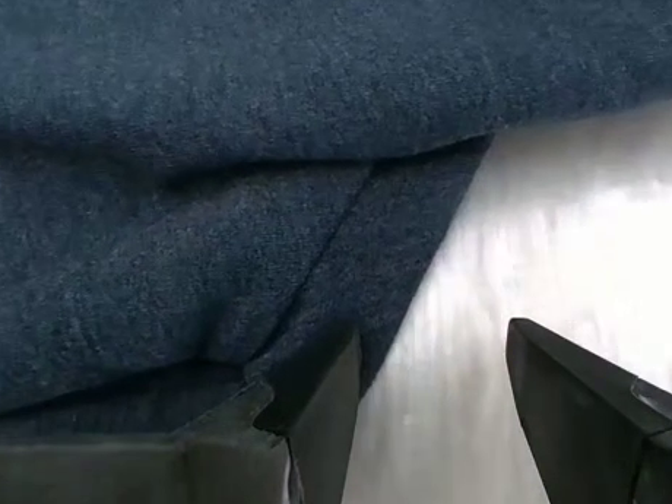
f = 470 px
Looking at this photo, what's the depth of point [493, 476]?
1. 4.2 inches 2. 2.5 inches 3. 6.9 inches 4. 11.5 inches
1
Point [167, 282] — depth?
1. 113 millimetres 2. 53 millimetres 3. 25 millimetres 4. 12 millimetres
1
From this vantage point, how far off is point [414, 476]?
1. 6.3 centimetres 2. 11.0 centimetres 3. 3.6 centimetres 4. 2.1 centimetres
2
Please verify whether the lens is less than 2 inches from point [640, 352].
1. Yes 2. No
2
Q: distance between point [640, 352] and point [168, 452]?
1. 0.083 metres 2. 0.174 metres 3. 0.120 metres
3
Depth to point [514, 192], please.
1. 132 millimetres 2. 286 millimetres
1
